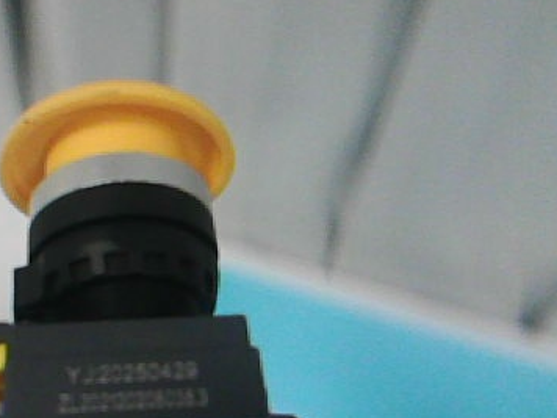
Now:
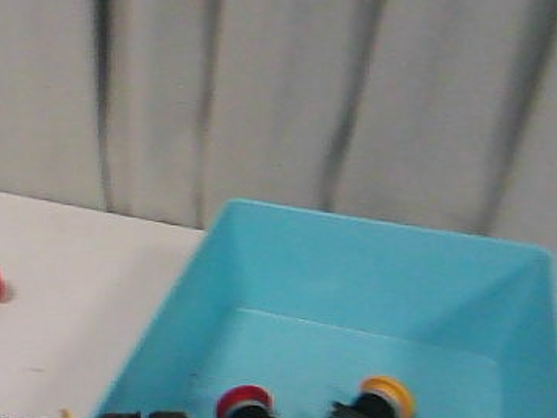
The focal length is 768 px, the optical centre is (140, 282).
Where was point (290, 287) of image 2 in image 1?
hidden
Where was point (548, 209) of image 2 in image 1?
out of view
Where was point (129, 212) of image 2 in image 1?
hidden
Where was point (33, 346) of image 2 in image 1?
out of view
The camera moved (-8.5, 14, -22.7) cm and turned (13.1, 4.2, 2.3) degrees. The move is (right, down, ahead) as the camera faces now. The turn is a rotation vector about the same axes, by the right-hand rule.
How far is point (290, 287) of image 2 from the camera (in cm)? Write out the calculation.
Match in image 1: hidden, so can't triangulate
Estimated depth ≈ 62.8 cm
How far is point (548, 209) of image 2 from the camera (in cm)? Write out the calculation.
Match in image 1: out of view, so can't triangulate
Estimated depth ≈ 62.9 cm
